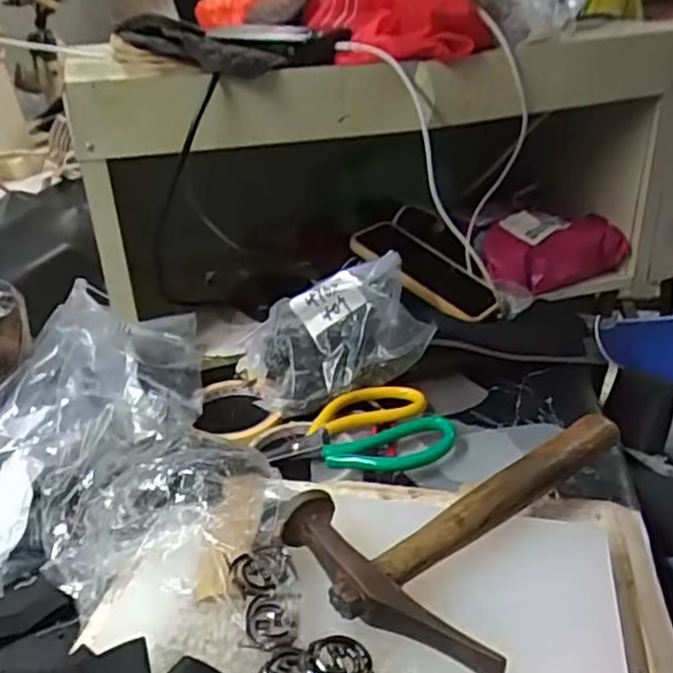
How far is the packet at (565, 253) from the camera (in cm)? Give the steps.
Opposite edges: (490, 275), (622, 232)
Actual span: about 15.7 cm
Span in pixels = sqrt((622 - 490)^2 + (275 - 232)^2) = 139 px
Focal length: about 700 px
Depth = focal length * actual span / span in pixels = 700 * 15.7 / 139 = 79.1 cm
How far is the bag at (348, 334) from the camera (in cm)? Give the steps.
Opposite edges: (264, 409), (435, 325)
Actual span: about 17.2 cm
Span in pixels = sqrt((435 - 264)^2 + (409 - 325)^2) = 191 px
Depth = focal length * actual span / span in pixels = 700 * 17.2 / 191 = 63.0 cm
